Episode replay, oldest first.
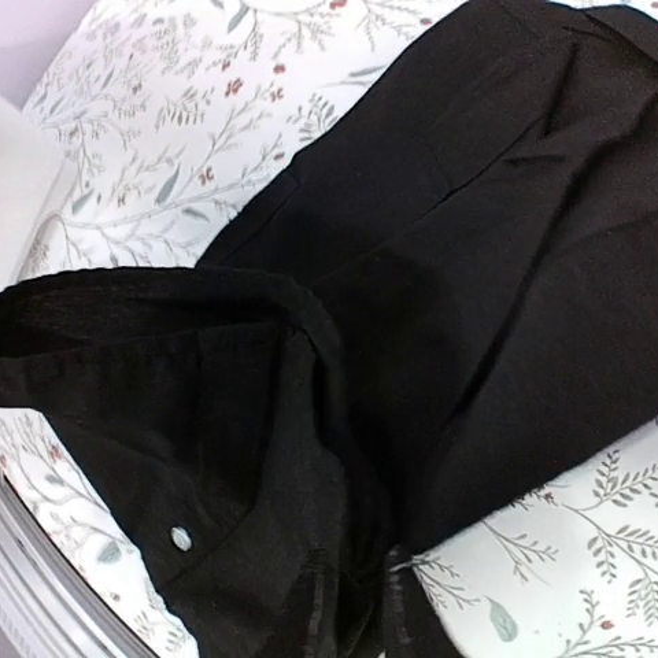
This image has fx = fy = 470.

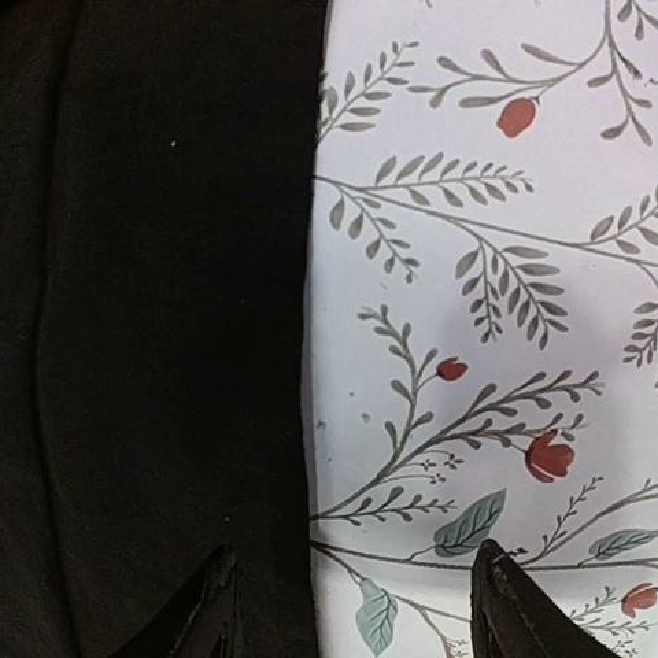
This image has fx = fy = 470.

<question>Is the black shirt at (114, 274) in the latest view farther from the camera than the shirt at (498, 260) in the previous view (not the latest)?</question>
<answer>No.</answer>
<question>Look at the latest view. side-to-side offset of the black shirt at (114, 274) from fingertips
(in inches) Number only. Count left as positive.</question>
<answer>2.6</answer>
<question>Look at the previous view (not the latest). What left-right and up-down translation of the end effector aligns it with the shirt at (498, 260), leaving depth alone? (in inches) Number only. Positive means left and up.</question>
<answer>[-2.7, 1.0]</answer>
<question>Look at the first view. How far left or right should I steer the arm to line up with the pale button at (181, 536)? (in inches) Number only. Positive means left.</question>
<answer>3.9</answer>
